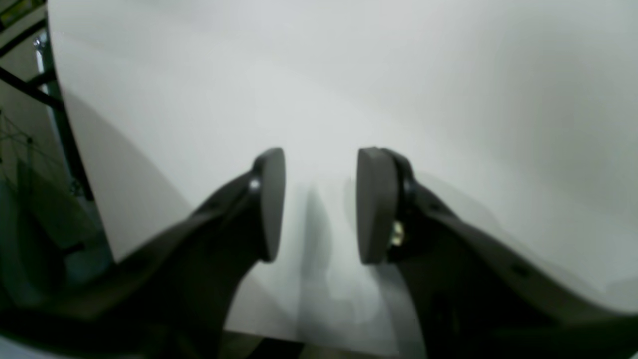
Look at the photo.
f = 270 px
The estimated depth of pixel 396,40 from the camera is 11.4 cm.
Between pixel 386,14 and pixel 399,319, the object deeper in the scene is pixel 399,319.
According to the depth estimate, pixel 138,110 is 18.5 cm from the camera.
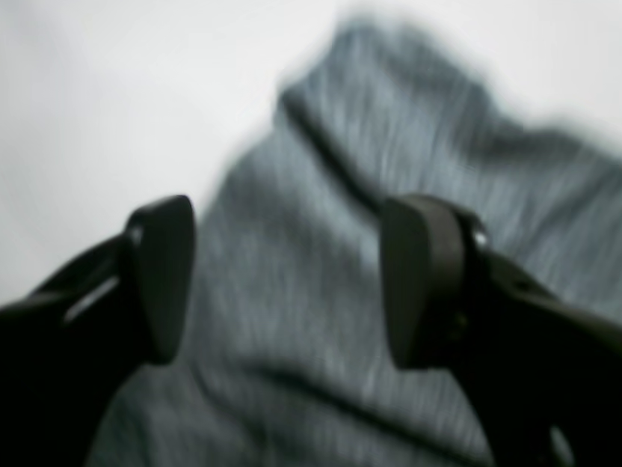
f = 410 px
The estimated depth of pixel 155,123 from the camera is 19.7 cm.
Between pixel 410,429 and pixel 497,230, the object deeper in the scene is pixel 497,230.
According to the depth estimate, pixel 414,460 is 15.9 cm from the camera.
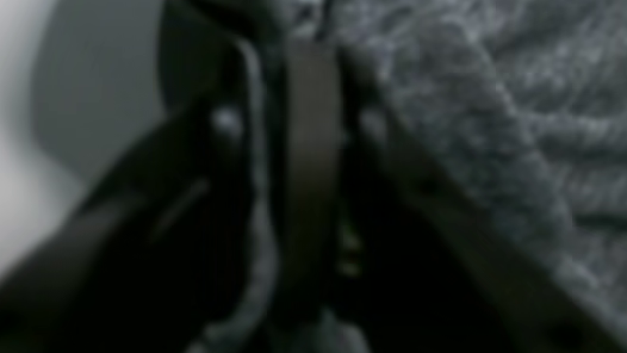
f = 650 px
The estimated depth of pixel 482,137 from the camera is 13.8 cm.
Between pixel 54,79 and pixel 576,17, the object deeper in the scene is pixel 576,17.
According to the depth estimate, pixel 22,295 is 6.5 cm from the camera.
